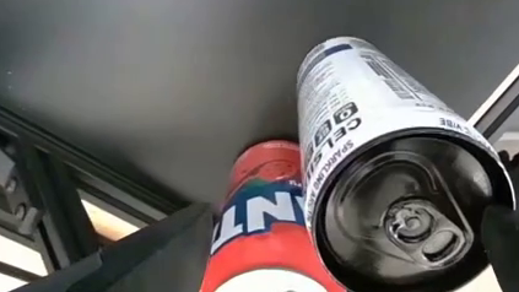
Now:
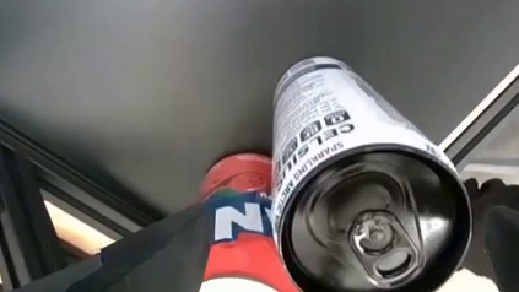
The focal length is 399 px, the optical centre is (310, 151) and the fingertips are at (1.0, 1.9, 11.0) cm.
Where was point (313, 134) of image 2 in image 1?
[336, 125]
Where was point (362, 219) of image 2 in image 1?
[395, 208]
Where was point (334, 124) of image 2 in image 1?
[357, 113]
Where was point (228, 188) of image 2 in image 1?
[257, 177]
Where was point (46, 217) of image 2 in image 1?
[84, 217]
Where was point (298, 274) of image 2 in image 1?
[334, 265]
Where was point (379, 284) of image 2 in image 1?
[427, 266]
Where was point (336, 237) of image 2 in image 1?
[369, 229]
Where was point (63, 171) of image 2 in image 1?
[97, 170]
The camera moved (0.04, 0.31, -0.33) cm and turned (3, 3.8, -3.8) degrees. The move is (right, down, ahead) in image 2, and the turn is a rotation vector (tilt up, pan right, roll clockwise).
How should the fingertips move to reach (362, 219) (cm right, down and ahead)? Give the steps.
Same point in image 1: (395, 208)
Lens distortion: small
Without the rotation = (395, 208) rotated by (-3, -3.8, 3.8) degrees = (364, 233)
Disparity in y = 233 - 219 = 14 px
Pixels from centre = 233 - 151 = 82 px
Depth = (focal length * move down - pixels from centre * move ahead) / disparity = (399 * 0.31 - 82 * (-0.33)) / 14 = (123.69 - (-27.06)) / 14 = 150.75 / 14 = 10.8 cm
Right of the camera = (x - centre x) * depth / focal length = (362 - 310) * 10.8 / 399 = 1.4 cm
Down from the camera = (y - centre y) * depth / focal length = (219 - 151) * 10.8 / 399 = 1.8 cm
From the fingertips = (right, down, depth) - fingertips = (1.4, 1.8, 10.8) - (1.0, 1.9, 11.0) = (0.4, -0.1, -0.2) cm
Between the fingers? yes
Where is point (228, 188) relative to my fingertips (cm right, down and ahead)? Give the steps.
Same point in image 1: (257, 177)
Lens distortion: small
Without the rotation = (257, 177) rotated by (-3, -3.8, 3.8) degrees = (227, 194)
Disparity in y = 194 - 188 = 6 px, too small to triangulate
Depth by eye ≈ 21.0 cm
Right of the camera = (x - centre x) * depth / focal length = (228 - 310) * 21.0 / 399 = -4.3 cm
Down from the camera = (y - centre y) * depth / focal length = (188 - 151) * 21.0 / 399 = 1.9 cm
From the fingertips = (right, down, depth) - fingertips = (-4.3, 1.9, 21.0) - (1.0, 1.9, 11.0) = (-5.3, 0.0, 10.0) cm
Between the fingers? no
